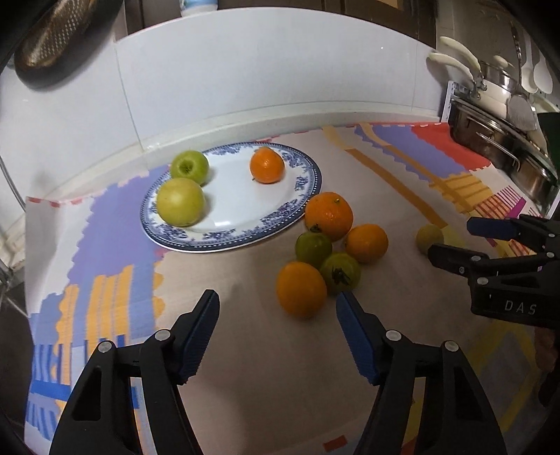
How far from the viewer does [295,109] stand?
327 millimetres

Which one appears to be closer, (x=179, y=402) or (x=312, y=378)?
(x=179, y=402)

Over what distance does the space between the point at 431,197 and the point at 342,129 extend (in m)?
0.214

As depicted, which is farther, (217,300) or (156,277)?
(156,277)

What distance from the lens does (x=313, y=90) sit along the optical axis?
310 mm

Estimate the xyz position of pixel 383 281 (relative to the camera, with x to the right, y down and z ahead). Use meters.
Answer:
(0.084, 0.035, 0.153)

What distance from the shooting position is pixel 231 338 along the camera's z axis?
0.132m

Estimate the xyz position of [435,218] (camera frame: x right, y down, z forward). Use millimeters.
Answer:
(181, -22, 198)

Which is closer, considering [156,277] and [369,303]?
[369,303]

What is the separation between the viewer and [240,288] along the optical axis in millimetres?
160

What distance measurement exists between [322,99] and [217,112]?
0.187 metres

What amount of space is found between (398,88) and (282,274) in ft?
1.611

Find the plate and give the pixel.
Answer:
(307, 196)

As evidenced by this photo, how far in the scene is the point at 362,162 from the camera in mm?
283

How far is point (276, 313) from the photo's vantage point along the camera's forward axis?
14.4 centimetres

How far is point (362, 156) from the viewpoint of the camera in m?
0.295

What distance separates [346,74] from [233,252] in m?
0.374

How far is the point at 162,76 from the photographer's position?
0.704 ft
